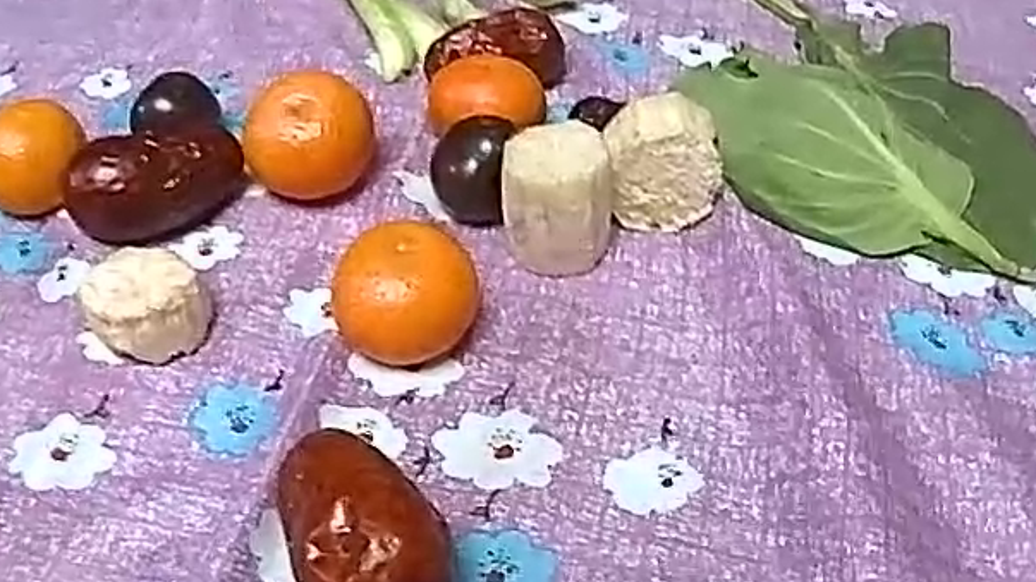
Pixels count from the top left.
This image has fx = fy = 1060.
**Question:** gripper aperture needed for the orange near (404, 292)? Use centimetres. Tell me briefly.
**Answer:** Best guess: 3.4 cm.

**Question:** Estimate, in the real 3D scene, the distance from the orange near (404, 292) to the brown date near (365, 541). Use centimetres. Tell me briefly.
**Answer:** Straight line: 7.1 cm.

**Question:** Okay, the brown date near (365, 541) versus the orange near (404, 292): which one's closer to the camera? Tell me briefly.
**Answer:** Going with the brown date.

